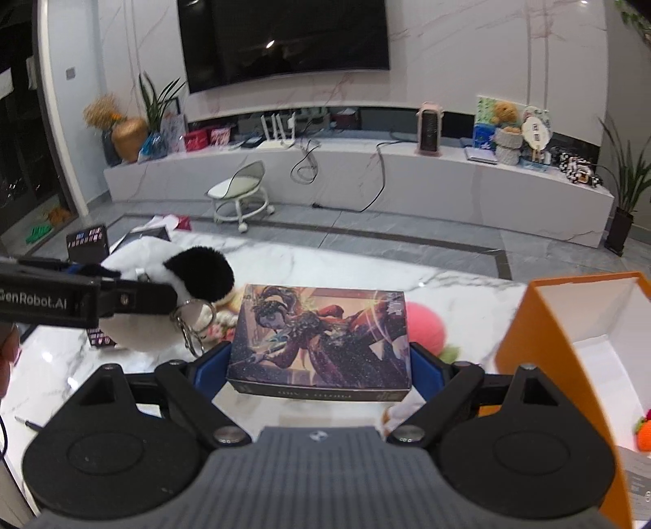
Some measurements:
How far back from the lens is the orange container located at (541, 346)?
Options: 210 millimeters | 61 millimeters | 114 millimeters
210 millimeters
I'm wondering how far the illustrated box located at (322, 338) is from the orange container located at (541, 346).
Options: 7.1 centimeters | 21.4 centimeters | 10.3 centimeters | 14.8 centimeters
21.4 centimeters
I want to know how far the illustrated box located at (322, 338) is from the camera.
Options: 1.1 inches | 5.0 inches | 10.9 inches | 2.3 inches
5.0 inches
